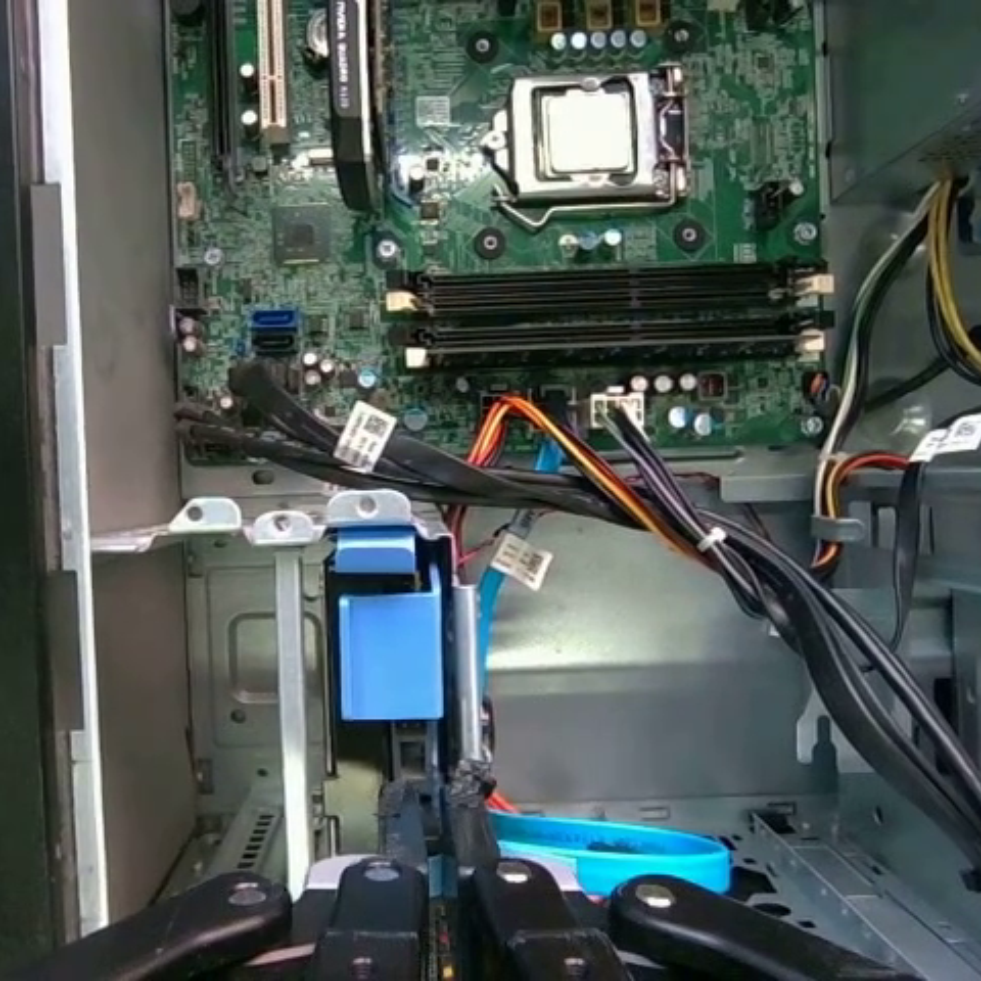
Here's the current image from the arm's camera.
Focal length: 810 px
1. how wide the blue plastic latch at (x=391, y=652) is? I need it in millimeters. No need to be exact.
20mm
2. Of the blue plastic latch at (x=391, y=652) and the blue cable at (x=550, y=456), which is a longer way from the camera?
The blue cable
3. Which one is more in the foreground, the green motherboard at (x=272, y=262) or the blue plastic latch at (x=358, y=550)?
The blue plastic latch
